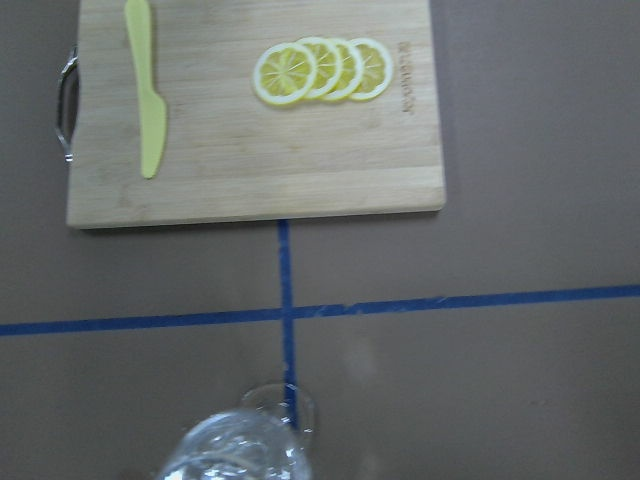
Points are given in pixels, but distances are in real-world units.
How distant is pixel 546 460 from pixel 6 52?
620mm

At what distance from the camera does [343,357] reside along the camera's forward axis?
15.60 inches

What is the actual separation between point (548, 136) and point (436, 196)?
0.408 feet

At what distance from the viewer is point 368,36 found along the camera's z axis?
1.406ft

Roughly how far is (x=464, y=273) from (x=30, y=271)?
0.39 m

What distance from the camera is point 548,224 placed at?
0.41 meters

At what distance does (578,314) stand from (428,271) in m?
0.13

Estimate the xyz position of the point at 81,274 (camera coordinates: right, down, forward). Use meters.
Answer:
(-0.215, 0.032, 0.414)

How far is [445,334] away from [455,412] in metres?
0.06

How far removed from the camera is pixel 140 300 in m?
0.41

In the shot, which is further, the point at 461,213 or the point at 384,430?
the point at 461,213

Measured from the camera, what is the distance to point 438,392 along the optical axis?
1.276 feet

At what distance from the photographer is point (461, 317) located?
1.309 feet

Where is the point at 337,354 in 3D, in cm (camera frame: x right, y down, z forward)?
(1.4, 10.0, 39.7)

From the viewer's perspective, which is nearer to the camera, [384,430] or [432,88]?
[384,430]

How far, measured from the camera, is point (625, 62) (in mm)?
434

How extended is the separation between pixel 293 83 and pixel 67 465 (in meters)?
0.38

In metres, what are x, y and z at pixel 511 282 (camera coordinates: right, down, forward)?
(0.166, 0.038, 0.403)

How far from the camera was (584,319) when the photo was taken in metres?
0.40

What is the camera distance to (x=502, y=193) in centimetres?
41.6
